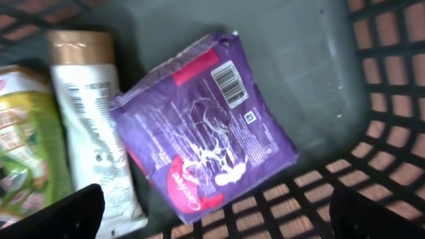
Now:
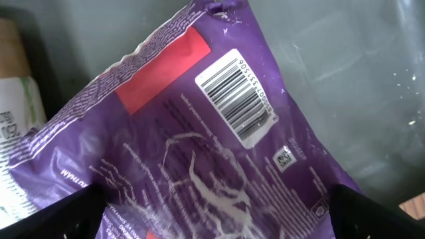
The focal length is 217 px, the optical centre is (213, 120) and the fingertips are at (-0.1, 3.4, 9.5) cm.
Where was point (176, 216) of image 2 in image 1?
[197, 139]
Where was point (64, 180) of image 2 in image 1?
[137, 119]
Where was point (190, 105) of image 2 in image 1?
[207, 84]
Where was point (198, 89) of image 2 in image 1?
[211, 77]
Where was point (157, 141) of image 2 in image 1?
[188, 101]
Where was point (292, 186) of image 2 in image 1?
[253, 133]
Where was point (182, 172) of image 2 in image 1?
[200, 118]
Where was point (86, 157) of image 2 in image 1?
[150, 107]
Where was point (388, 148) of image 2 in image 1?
[324, 131]
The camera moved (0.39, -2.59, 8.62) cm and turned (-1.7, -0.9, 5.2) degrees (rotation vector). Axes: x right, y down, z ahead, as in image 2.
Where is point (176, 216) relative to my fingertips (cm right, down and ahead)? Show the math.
Same point in image 1: (197, 139)
Lens distortion: small
Without the rotation = (197, 139) rotated by (1.7, 0.9, -5.2) degrees = (202, 134)
Parallax in y = 134 - 216 = -82 px
Pixels from centre = 134 - 120 = 14 px
Depth = (focal length * move down - pixels from centre * move ahead) / parallax = (217 * (-2.59) - 14 * 8.62) / (-82) = (-562.03 - 120.68) / (-82) = -682.71 / (-82) = 8.3 cm
Right of the camera = (x - centre x) * depth / focal length = (176 - 213) * 8.3 / 217 = -1.4 cm
Down from the camera = (y - centre y) * depth / focal length = (216 - 120) * 8.3 / 217 = 3.7 cm
Offset = (right, down, depth) - fingertips = (-1.4, 3.7, 8.3) - (-0.1, 3.4, 9.5) = (-1.3, 0.3, -1.2) cm
Between the fingers? yes
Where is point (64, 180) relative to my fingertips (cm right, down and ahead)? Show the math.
Same point in image 1: (137, 119)
Lens distortion: small
Without the rotation = (137, 119) rotated by (1.7, 0.9, -5.2) degrees = (141, 119)
Parallax in x = 141 - 64 = 77 px
Pixels from centre = 141 - 213 = -72 px
Depth = (focal length * move right - pixels from centre * move ahead) / parallax = (217 * 0.39 - (-72) * 8.62) / 77 = (84.63 - (-620.64)) / 77 = 705.27 / 77 = 9.2 cm
Right of the camera = (x - centre x) * depth / focal length = (64 - 213) * 9.2 / 217 = -6.3 cm
Down from the camera = (y - centre y) * depth / focal length = (180 - 120) * 9.2 / 217 = 2.5 cm
Offset = (right, down, depth) - fingertips = (-6.3, 2.5, 9.2) - (-0.1, 3.4, 9.5) = (-6.2, -0.9, -0.3) cm
Between the fingers? no
